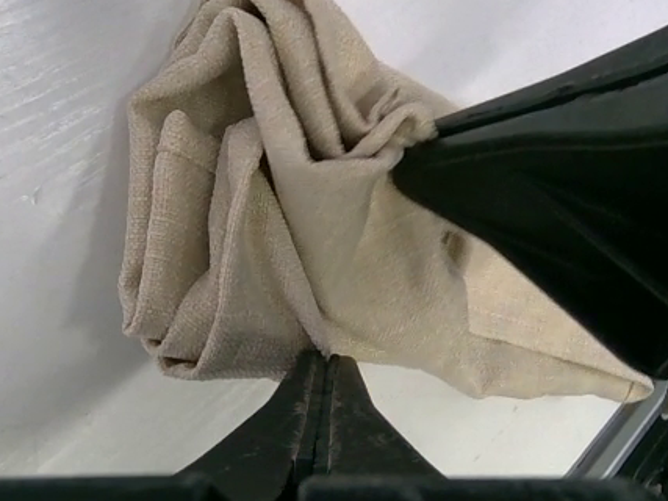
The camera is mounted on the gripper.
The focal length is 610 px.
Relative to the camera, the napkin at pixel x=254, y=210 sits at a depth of 13.2 centimetres.
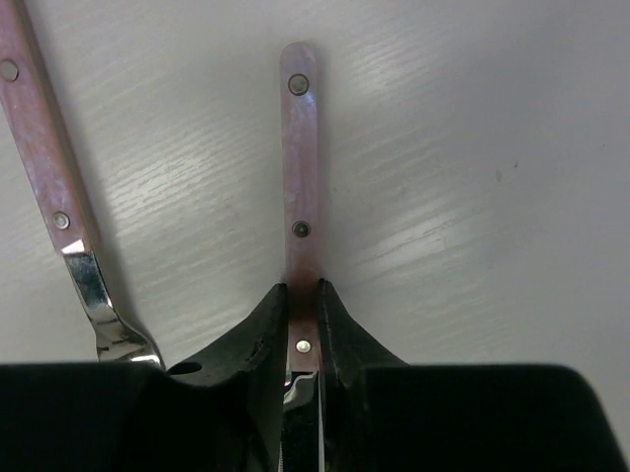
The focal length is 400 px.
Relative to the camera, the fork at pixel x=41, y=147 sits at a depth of 12.7 centimetres.
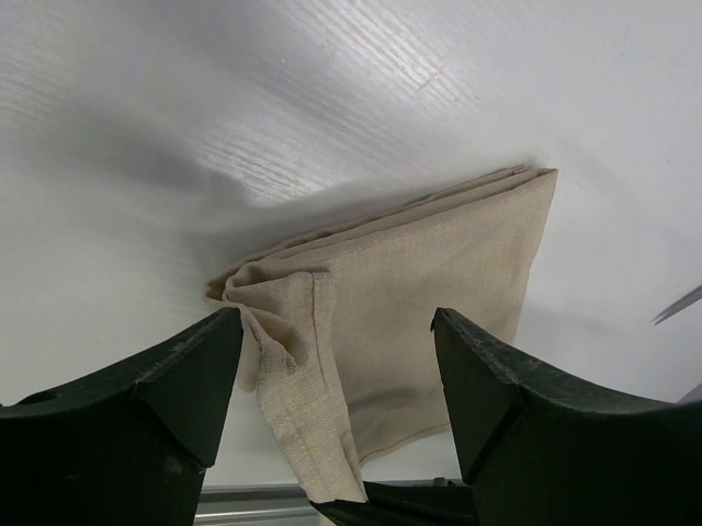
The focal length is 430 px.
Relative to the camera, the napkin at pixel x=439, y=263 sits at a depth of 24.3 centimetres.
